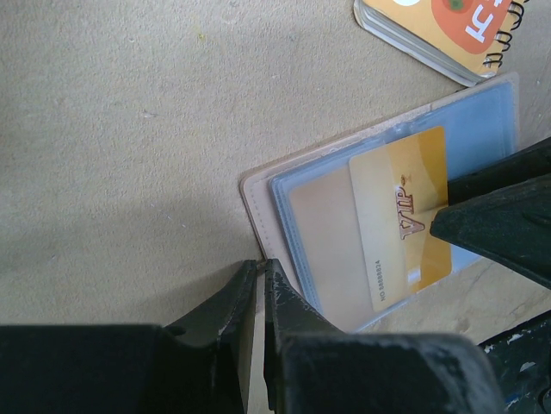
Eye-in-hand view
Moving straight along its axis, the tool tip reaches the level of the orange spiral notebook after 7.3 centimeters.
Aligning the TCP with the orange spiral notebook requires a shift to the right.
